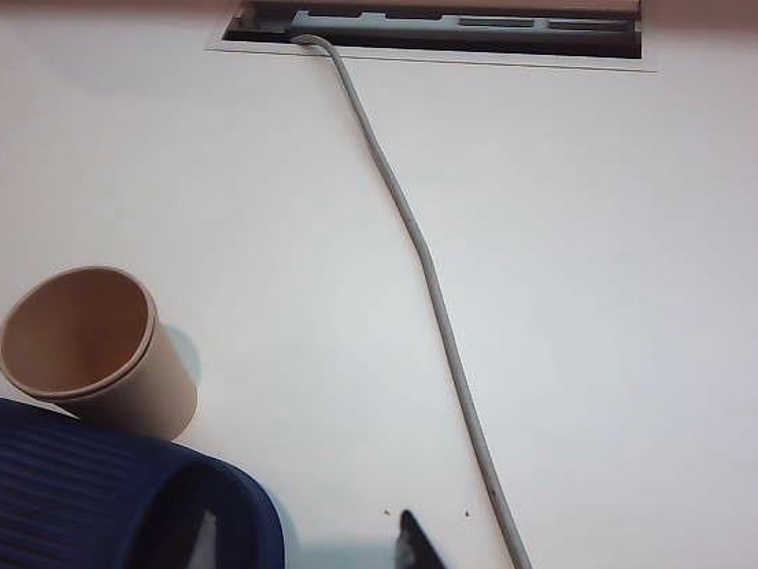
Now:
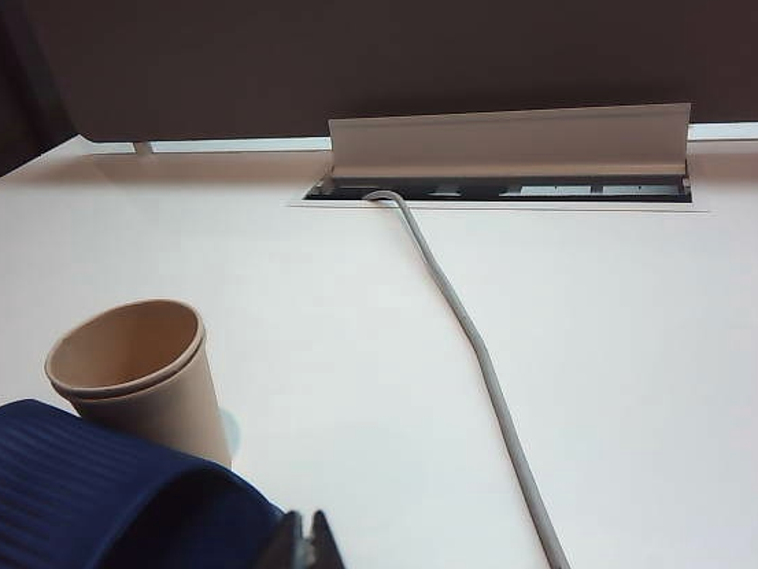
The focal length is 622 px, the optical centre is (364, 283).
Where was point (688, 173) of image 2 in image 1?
[641, 12]
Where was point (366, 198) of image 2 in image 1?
[294, 41]
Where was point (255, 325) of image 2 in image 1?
[195, 224]
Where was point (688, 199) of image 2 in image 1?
[638, 51]
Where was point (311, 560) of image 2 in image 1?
on the gripper
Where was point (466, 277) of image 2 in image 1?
[408, 160]
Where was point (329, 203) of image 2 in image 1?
[254, 46]
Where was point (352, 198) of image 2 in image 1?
[279, 39]
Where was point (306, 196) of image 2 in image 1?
[226, 34]
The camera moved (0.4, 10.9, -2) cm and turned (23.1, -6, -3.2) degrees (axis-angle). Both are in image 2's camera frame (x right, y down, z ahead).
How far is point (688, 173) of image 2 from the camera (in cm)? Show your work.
Match in image 1: (641, 12)
Lens distortion: small
Corrected for the turn = (641, 12) rotated by (-23.1, 6, 3.2) degrees = (704, 288)
Disparity in y = 288 − 173 = 115 px
Pixels from centre = 288 − 283 = 5 px
Depth = (focal length × move down − pixels from centre × move ahead) / disparity = (622 × 10.9 − 5 × (-2)) / 115 = (6779.8 − (-10)) / 115 = 6789.8 / 115 = 59.0 cm
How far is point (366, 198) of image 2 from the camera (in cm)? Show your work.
Match in image 1: (294, 41)
Lens distortion: small
Corrected for the turn = (294, 41) rotated by (-23.1, 6, 3.2) degrees = (369, 302)
Disparity in y = 302 − 198 = 104 px
Pixels from centre = 302 − 283 = 19 px
Depth = (focal length × move down − pixels from centre × move ahead) / disparity = (622 × 10.9 − 19 × (-2)) / 104 = (6779.8 − (-38)) / 104 = 6817.8 / 104 = 65.6 cm
